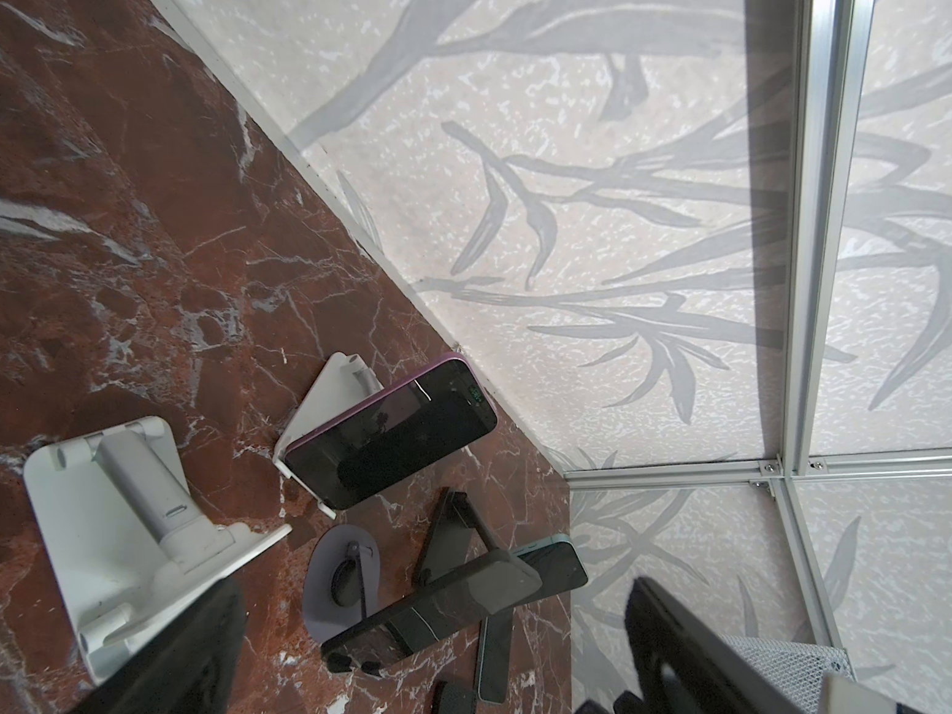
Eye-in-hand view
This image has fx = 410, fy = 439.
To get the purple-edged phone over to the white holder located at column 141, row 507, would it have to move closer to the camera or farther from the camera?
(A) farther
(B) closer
(B)
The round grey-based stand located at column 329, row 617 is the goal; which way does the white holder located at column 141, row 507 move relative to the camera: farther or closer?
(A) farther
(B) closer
(A)
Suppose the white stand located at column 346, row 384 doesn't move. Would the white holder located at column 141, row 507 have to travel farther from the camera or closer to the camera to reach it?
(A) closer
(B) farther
(B)
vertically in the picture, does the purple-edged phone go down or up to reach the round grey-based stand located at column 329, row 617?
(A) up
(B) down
(B)
